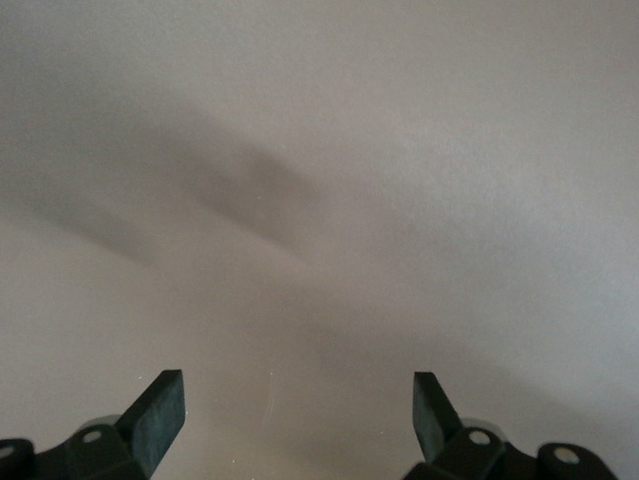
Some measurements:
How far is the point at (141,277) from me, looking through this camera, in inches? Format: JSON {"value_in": 9.2}
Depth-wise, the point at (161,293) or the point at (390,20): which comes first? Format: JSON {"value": "point at (390,20)"}
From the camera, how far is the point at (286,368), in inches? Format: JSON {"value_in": 10.5}
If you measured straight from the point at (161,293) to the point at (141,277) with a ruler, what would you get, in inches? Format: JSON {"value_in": 0.6}
